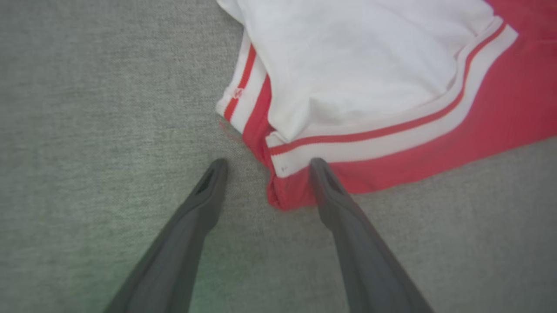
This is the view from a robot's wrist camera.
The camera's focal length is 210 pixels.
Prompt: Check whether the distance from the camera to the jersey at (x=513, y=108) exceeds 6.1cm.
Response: Yes

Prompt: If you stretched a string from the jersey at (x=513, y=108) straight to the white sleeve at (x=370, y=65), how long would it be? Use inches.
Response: About 3.9in

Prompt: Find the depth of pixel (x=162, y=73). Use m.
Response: About 0.100m

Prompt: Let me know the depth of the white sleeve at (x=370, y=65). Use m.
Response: About 0.105m

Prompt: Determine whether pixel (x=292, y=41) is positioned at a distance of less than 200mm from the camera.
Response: Yes

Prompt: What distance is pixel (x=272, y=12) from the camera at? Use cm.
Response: About 10.1cm

